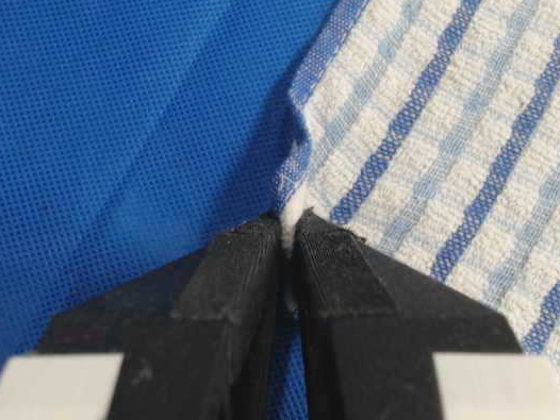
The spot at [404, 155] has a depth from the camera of 163 millimetres.
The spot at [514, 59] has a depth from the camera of 170 millimetres.
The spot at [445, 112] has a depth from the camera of 166 millimetres.
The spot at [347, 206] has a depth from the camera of 159 millimetres.
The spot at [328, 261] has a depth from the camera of 116 millimetres.
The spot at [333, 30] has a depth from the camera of 162 millimetres.
